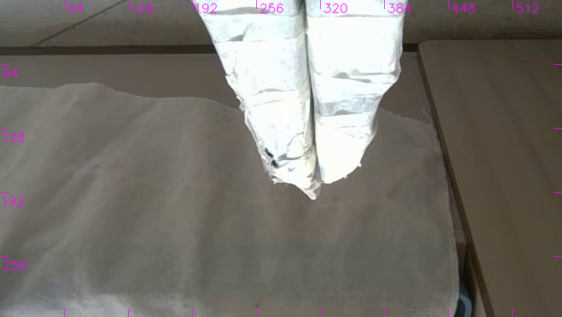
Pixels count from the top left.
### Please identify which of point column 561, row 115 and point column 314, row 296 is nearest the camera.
Point column 314, row 296

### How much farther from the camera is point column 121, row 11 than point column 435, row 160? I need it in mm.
About 281 millimetres

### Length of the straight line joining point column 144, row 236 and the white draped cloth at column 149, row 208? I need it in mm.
About 30 millimetres

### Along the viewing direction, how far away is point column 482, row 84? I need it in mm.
About 543 millimetres

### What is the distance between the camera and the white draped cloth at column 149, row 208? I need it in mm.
About 424 millimetres

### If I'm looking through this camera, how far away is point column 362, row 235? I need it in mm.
About 381 millimetres

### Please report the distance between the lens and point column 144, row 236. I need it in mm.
About 400 millimetres

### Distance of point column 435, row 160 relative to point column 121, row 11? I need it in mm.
About 482 millimetres

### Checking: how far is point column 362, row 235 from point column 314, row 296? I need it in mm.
About 60 millimetres

